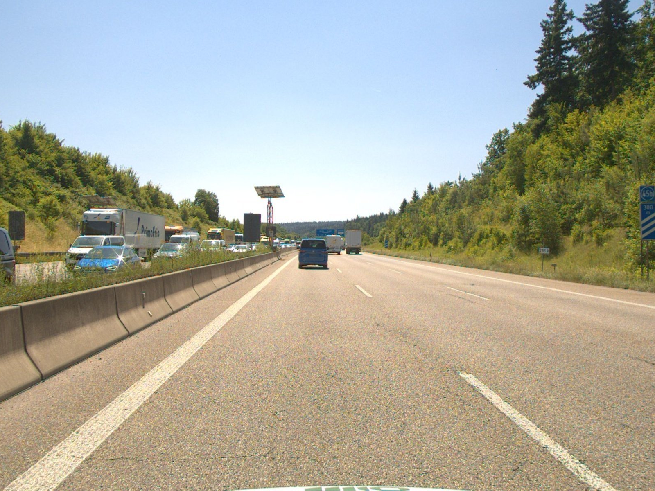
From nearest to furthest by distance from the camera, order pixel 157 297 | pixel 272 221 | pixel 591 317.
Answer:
pixel 157 297
pixel 591 317
pixel 272 221

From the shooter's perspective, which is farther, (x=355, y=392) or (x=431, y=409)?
(x=355, y=392)

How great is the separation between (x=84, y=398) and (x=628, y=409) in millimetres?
5186

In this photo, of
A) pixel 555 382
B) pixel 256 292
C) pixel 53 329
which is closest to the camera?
pixel 555 382

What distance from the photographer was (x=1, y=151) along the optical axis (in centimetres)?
7252

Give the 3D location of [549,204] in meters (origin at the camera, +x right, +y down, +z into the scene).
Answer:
(15.79, -2.79, 47.10)

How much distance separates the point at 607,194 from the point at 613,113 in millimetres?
13599

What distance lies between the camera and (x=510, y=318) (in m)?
14.0

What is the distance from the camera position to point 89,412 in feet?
19.1

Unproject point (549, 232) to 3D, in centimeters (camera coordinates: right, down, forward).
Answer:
(1603, -89, 4790)

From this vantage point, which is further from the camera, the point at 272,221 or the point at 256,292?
the point at 272,221

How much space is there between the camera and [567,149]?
219 ft

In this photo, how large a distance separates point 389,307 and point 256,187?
52.8 meters

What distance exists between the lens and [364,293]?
20.2 m

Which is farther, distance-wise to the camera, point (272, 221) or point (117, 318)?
point (272, 221)

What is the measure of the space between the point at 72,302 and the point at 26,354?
1543mm

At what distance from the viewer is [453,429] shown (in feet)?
18.0

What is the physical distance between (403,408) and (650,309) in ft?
41.3

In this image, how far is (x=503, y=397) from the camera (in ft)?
21.9

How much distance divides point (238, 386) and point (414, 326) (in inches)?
233

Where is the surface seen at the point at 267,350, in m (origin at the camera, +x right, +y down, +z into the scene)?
(-0.85, 1.41, 9.31)

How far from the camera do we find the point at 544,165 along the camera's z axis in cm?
7445

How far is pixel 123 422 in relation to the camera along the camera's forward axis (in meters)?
5.57
